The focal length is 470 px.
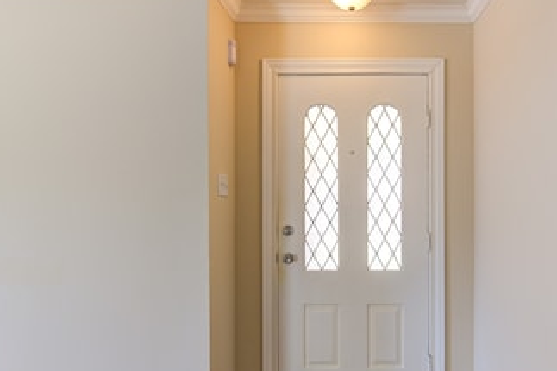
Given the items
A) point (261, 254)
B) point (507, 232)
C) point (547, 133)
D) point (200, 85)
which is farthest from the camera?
point (261, 254)

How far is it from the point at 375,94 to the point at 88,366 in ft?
6.87

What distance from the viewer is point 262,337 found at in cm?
273

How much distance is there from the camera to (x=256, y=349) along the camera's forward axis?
2.74 m

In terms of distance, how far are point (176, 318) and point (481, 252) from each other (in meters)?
1.64

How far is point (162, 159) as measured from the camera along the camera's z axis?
234 centimetres

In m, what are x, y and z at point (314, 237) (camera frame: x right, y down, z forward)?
(0.23, 0.31, 2.76)

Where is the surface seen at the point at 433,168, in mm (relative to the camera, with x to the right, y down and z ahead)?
(927, -99, 2661)

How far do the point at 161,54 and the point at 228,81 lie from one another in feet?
1.42

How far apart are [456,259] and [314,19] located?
5.37 feet

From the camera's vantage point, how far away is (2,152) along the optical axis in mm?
2460

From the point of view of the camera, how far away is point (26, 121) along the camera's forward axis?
246 cm

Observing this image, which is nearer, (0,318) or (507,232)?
(507,232)

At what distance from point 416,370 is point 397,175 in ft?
3.84

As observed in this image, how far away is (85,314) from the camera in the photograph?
7.74 ft

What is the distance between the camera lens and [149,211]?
234 centimetres

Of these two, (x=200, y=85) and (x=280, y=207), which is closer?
(x=200, y=85)

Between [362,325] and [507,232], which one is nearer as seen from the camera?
[507,232]

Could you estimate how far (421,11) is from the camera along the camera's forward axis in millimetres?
2690

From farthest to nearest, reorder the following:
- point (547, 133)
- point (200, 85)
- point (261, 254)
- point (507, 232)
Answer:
point (261, 254), point (200, 85), point (507, 232), point (547, 133)

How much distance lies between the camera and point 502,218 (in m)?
2.07

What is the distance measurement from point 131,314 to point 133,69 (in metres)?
1.18

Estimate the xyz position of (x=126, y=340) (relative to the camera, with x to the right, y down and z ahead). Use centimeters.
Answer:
(-72, 76, 233)
